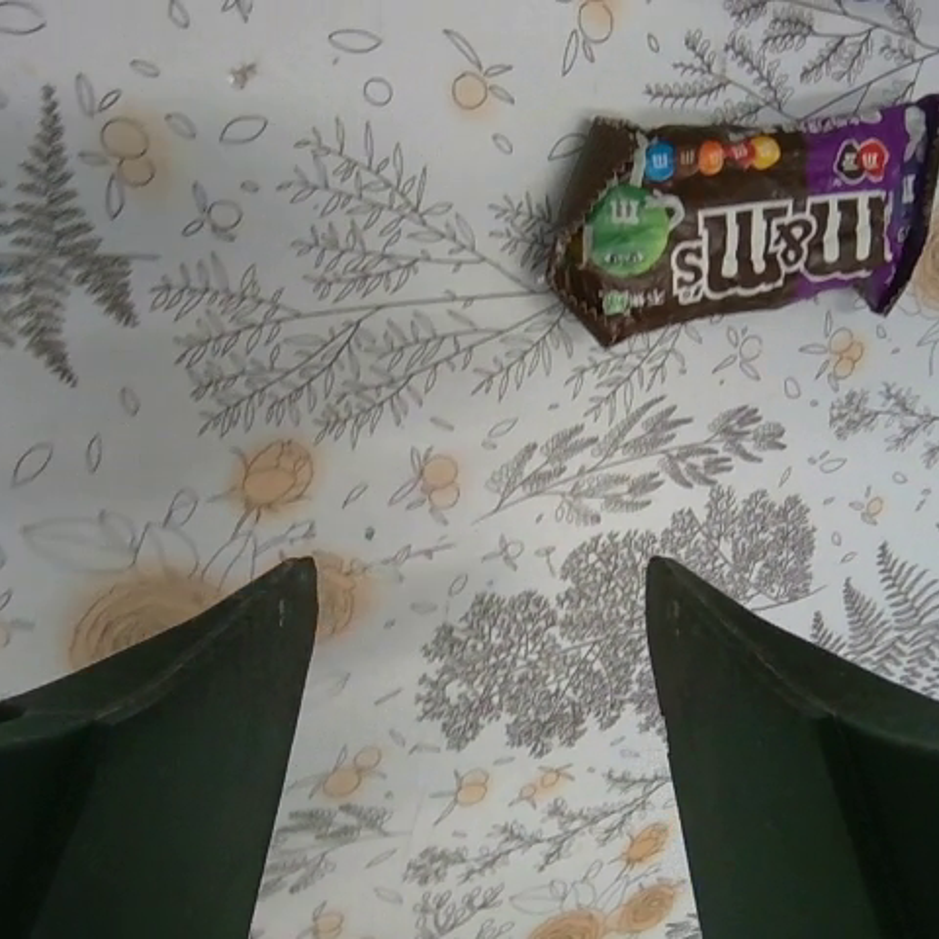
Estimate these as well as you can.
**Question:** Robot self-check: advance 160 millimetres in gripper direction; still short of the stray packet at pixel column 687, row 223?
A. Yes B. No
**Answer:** B.

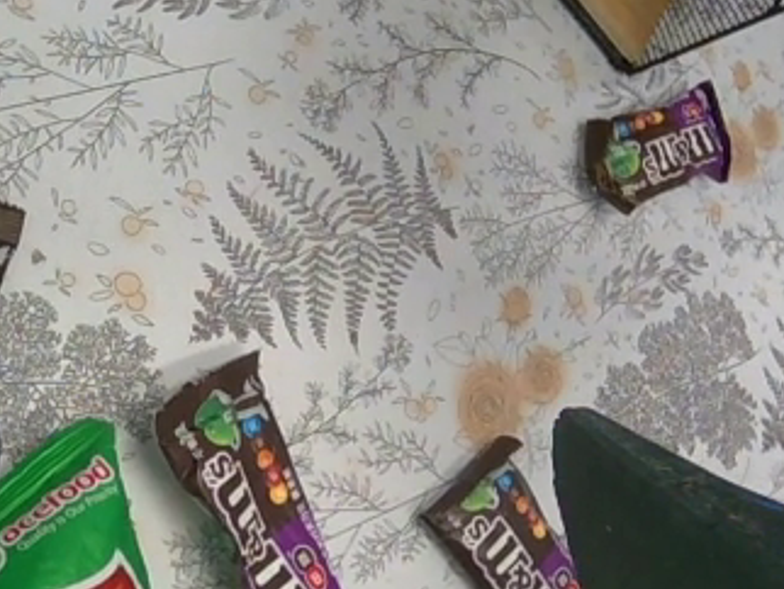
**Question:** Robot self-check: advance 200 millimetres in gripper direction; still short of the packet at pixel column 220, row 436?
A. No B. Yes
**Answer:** A.

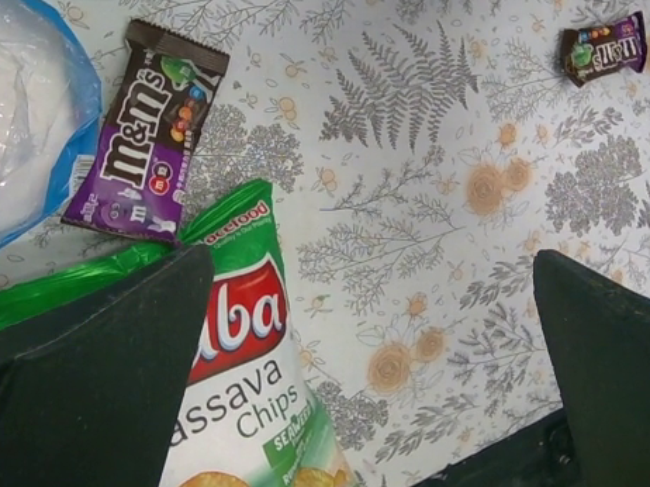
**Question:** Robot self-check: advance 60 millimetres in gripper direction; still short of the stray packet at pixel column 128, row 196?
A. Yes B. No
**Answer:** A.

